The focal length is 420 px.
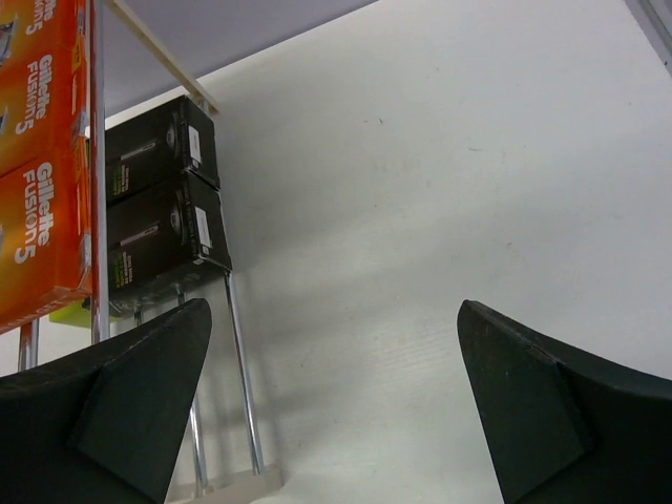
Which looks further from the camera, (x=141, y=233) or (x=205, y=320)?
(x=141, y=233)

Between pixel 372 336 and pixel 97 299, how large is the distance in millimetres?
225

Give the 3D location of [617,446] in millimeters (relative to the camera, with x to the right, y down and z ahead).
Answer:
(46, 31, 65)

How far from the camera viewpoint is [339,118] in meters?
0.464

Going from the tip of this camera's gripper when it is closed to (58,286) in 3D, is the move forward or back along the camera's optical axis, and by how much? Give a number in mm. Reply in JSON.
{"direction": "forward", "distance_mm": 76}

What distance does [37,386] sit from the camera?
6.9cm

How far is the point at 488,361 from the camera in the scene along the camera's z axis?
12.0cm

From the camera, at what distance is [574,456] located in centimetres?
7.7

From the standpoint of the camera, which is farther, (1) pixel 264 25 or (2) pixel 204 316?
(1) pixel 264 25

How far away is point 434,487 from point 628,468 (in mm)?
304

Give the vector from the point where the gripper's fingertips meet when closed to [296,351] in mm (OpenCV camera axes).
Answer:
(-33, 78, 247)

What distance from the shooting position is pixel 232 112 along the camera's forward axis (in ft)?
1.706

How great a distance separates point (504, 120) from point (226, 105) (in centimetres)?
33.5

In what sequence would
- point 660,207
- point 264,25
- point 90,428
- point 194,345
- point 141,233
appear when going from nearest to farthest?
point 90,428 < point 194,345 < point 660,207 < point 141,233 < point 264,25

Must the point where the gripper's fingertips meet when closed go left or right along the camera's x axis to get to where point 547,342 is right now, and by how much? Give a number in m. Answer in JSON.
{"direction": "right", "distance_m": 0.055}

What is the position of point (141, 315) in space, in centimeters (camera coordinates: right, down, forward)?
(-20.7, 7.0, 44.1)

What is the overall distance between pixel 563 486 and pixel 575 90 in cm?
40.7

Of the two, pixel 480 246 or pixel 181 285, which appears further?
pixel 181 285

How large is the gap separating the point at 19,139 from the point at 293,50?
340mm

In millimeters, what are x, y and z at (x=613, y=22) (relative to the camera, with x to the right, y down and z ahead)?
(270, -220, 395)

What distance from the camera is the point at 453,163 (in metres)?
0.404

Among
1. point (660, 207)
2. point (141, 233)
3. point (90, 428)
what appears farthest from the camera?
point (141, 233)

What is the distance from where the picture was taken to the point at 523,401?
9.8cm

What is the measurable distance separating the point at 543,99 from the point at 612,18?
0.105 m

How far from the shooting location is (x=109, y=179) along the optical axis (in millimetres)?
433

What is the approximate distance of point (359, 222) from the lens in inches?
16.41

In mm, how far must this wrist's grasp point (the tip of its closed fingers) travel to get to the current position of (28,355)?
218
